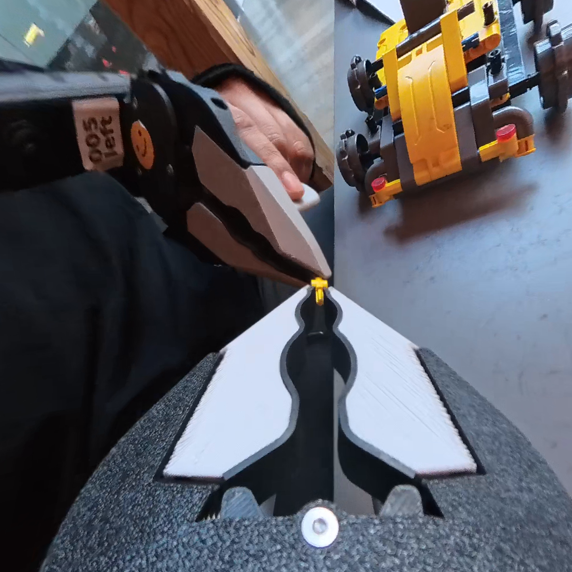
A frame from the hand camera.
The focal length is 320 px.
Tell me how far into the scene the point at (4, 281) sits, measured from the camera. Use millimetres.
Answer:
Roughly 233 mm from the viewpoint.
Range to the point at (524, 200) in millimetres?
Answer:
156 mm.
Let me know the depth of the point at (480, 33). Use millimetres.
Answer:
About 177 mm.
